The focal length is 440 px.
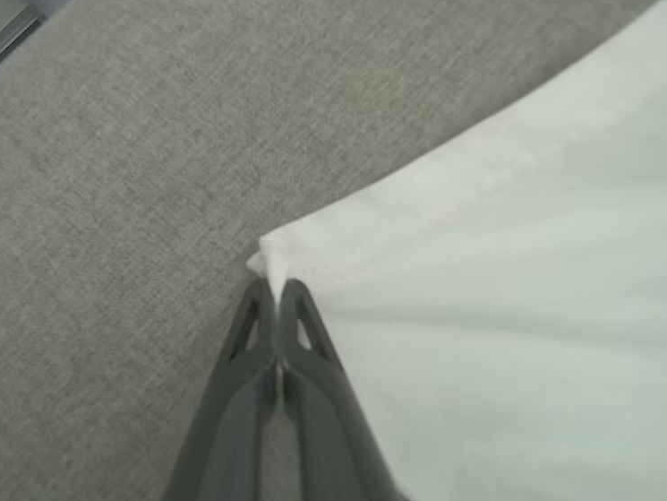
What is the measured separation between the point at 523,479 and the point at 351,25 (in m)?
0.13

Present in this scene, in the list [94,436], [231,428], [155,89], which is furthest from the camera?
[155,89]

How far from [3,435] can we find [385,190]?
0.11m

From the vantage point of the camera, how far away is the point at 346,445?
0.208 ft

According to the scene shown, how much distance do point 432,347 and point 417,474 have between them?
3.1cm

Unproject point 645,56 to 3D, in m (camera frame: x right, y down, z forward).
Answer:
(0.096, -0.060, 0.141)

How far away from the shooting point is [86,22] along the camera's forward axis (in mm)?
121

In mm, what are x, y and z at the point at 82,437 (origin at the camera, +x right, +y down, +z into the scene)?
(-58, 44, 95)

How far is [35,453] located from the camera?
0.09 metres

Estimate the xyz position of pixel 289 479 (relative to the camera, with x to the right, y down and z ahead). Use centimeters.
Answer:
(-1.0, 5.3, 10.0)

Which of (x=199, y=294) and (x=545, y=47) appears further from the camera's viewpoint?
(x=545, y=47)

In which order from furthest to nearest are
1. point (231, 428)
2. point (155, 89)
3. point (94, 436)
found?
point (155, 89)
point (94, 436)
point (231, 428)

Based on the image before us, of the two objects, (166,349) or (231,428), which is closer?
(231,428)

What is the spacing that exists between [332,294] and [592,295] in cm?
7.0

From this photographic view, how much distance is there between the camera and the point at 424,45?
0.13m

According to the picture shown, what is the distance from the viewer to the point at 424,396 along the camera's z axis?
0.365 feet

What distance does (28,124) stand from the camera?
11.0cm

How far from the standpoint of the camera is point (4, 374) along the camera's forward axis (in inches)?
3.77

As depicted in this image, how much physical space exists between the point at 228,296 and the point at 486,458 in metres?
0.07

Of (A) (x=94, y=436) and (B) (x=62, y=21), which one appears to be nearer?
(A) (x=94, y=436)

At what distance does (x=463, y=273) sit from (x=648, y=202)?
0.06 meters

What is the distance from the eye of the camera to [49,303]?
0.10 metres

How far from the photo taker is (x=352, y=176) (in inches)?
4.61
